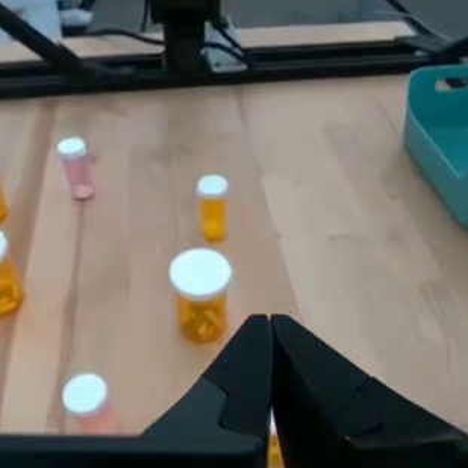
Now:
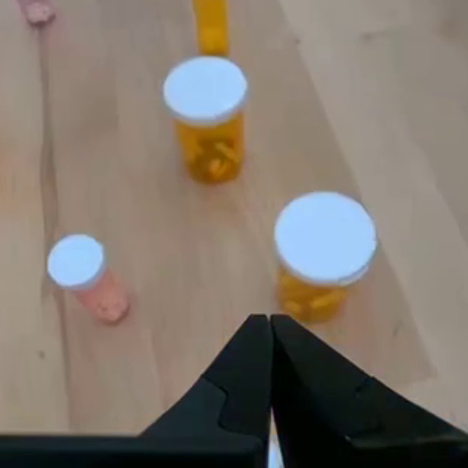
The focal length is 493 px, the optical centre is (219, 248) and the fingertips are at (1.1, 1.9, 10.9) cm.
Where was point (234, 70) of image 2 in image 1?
[223, 262]
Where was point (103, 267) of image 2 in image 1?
[105, 401]
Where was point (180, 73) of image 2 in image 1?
[183, 259]
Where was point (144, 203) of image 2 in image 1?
[143, 352]
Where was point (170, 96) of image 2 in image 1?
[174, 275]
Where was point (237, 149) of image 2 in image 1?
[220, 318]
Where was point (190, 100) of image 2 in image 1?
[188, 281]
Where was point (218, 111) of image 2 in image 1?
[208, 291]
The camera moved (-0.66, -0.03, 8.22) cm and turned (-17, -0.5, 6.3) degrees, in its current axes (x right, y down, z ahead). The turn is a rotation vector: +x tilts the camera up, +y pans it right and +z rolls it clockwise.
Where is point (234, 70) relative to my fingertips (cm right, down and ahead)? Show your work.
In image 1: (223, 262)
Lens distortion: small
With the camera's turn undone = (223, 262) rotated by (17, 0.5, -6.3) degrees = (221, 112)
Parallax in y = 112 - 70 = 42 px
Pixels from centre = 112 - 248 = -136 px
Depth = (focal length * move down - pixels from centre * move ahead) / parallax = (493 * (-0.03) - (-136) * 8.22) / 42 = (-14.79 - (-1117.92)) / 42 = 1103.13 / 42 = 26.3 cm
Right of the camera = (x - centre x) * depth / focal length = (234 - 219) * 26.3 / 493 = 0.8 cm
Down from the camera = (y - centre y) * depth / focal length = (70 - 248) * 26.3 / 493 = -9.5 cm
Offset = (right, down, depth) - fingertips = (0.8, -9.5, 26.3) - (1.1, 1.9, 10.9) = (-0.3, -11.4, 15.4) cm
Between the fingers? no
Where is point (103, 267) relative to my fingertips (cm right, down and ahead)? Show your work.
In image 1: (105, 401)
Lens distortion: small
With the camera's turn undone = (105, 401) rotated by (17, 0.5, -6.3) degrees = (124, 261)
Parallax in x = 124 - 103 = 21 px
Pixels from centre = 124 - 219 = -95 px
Depth = (focal length * move right - pixels from centre * move ahead) / parallax = (493 * (-0.66) - (-95) * 8.22) / 21 = (-325.38 - (-780.9)) / 21 = 455.52 / 21 = 21.7 cm
Right of the camera = (x - centre x) * depth / focal length = (103 - 219) * 21.7 / 493 = -5.1 cm
Down from the camera = (y - centre y) * depth / focal length = (267 - 248) * 21.7 / 493 = 0.8 cm
Offset = (right, down, depth) - fingertips = (-5.1, 0.8, 21.7) - (1.1, 1.9, 10.9) = (-6.2, -1.1, 10.8) cm
Between the fingers? no
